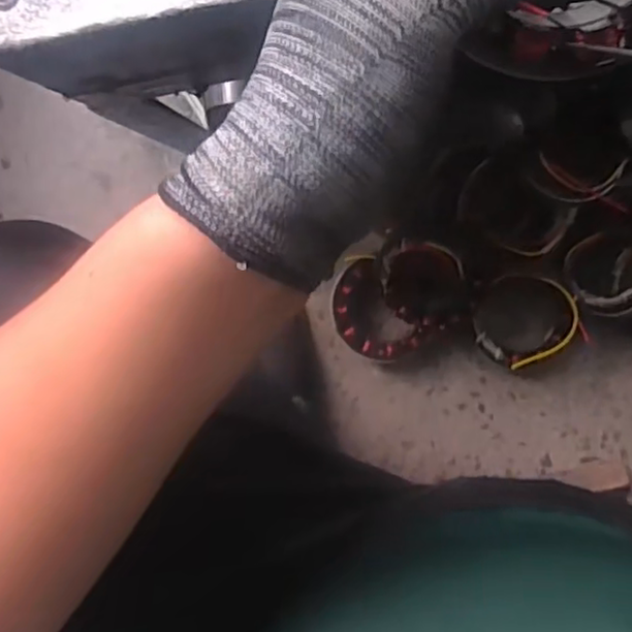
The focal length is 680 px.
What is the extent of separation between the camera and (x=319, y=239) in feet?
0.716

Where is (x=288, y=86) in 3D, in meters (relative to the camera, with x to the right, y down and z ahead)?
(-0.007, -0.070, 0.194)

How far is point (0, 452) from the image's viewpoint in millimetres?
240

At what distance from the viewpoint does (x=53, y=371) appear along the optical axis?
0.766 feet

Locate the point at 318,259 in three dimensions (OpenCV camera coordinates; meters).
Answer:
(0.003, -0.021, 0.227)

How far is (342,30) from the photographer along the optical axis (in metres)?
0.186

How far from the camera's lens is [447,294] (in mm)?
688

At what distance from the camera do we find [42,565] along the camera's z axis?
27.3 centimetres

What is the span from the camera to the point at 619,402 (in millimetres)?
759

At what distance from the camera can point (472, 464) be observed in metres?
0.789

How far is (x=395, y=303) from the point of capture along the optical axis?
2.315 ft
